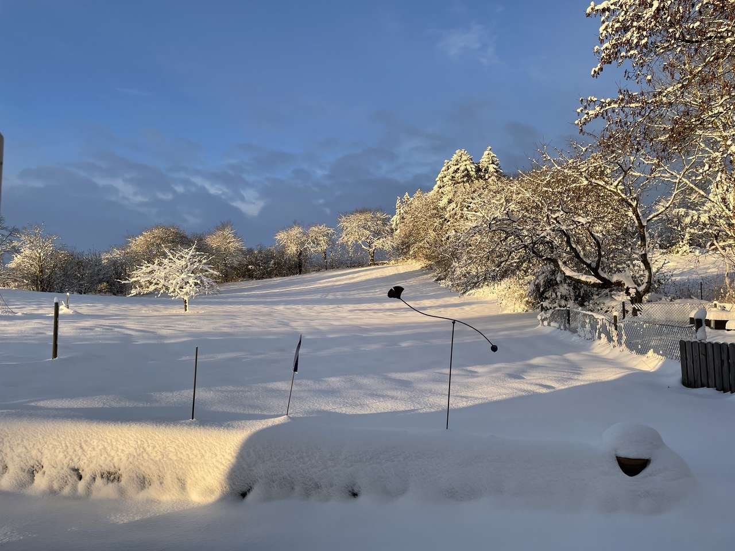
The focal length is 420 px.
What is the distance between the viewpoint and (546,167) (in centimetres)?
1636

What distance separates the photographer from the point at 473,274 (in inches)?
739

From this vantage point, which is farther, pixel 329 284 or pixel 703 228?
pixel 329 284

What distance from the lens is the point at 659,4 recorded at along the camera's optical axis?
6.66m

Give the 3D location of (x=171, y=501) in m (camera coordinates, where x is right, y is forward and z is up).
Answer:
(-1.58, 3.39, -1.83)

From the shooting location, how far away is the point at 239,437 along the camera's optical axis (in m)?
3.46

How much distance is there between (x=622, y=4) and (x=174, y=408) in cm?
1001

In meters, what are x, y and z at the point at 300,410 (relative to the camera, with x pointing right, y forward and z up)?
(-1.00, 6.22, -2.01)

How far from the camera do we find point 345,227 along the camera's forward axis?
2657 inches

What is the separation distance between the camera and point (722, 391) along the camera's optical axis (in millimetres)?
6922

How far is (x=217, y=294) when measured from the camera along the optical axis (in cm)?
3412

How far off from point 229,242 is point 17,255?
84.3ft

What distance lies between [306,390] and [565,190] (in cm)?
1350

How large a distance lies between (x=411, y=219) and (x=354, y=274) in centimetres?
865

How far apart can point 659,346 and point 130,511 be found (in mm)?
10495

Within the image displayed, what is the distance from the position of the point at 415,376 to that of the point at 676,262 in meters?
31.3

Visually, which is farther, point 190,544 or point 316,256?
point 316,256

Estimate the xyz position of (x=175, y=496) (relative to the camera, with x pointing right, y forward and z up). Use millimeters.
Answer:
(-1558, 3408, -1796)

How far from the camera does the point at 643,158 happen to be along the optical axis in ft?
40.7

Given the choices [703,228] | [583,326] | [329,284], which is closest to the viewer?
[583,326]

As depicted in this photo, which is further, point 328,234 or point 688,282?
point 328,234

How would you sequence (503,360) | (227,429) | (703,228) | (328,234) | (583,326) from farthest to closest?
(328,234)
(703,228)
(583,326)
(503,360)
(227,429)

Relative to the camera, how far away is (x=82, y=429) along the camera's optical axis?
3.56 m
